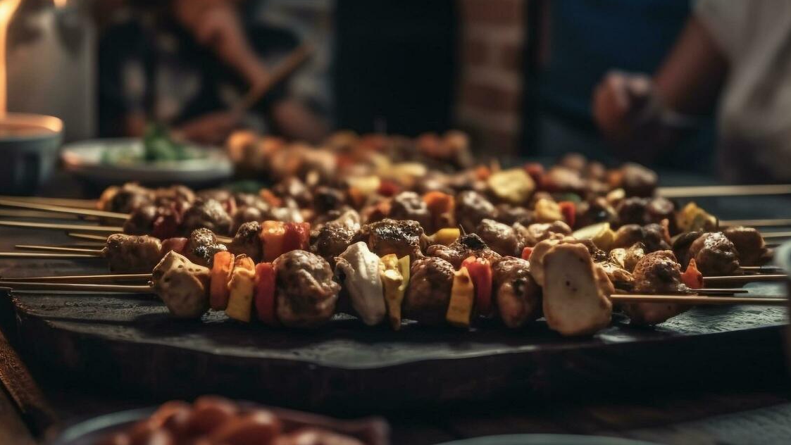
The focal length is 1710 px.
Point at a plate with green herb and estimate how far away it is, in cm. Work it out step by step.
Location: (146, 160)
Edges: (60, 155), (230, 163)
Size in pixels = sqrt((230 - 60)^2 + (163 - 155)^2) = 170 px
Physical size ≈ 11.8 cm
Depth = focal length * physical size / size in pixels = 1710 * 11.8 / 170 = 118.7 cm
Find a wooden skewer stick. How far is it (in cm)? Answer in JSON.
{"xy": [17, 284], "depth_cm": 87.4}
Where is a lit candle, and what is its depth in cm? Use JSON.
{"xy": [1, 46], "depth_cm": 131.0}
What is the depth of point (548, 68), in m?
1.883
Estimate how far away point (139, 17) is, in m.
1.715
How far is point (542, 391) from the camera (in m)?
0.808
